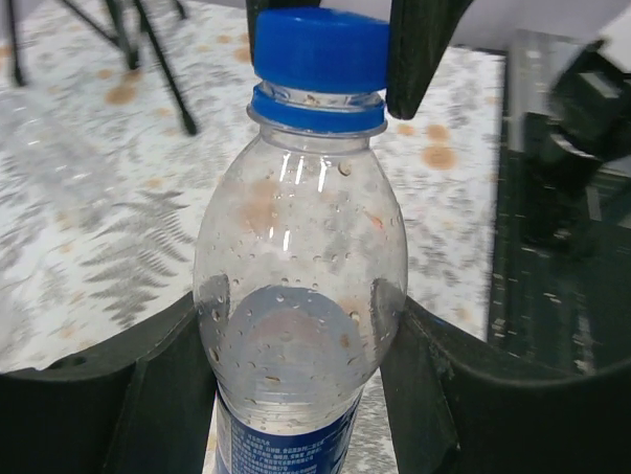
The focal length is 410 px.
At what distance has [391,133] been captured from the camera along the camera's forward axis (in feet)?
1.627

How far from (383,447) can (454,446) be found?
0.893 ft

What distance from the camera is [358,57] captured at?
3.05 inches

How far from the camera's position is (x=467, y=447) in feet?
0.208

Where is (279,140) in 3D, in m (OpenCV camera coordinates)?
(-0.008, -0.021, 0.088)

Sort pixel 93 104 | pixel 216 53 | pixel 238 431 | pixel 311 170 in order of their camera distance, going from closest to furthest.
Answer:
pixel 311 170 < pixel 238 431 < pixel 93 104 < pixel 216 53

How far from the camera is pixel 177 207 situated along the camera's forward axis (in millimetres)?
422

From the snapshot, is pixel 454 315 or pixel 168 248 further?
pixel 168 248

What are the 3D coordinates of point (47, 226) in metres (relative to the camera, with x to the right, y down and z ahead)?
(-0.270, -0.011, 0.403)

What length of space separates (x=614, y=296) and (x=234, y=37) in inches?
22.45

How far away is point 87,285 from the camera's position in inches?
14.56

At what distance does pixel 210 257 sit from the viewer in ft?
0.328

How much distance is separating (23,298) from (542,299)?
47.6cm

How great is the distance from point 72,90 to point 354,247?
0.567 metres

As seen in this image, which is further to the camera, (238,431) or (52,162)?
(52,162)

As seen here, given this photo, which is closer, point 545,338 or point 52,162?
point 545,338

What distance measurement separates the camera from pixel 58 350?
0.336m

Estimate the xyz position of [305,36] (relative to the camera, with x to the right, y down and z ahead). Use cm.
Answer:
(-0.2, -3.7, 7.6)

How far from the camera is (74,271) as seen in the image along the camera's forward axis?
37.7cm

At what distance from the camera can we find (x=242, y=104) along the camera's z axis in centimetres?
51.5

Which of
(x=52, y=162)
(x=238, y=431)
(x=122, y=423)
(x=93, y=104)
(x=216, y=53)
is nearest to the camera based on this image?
(x=122, y=423)

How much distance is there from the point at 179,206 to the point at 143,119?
14.8 centimetres
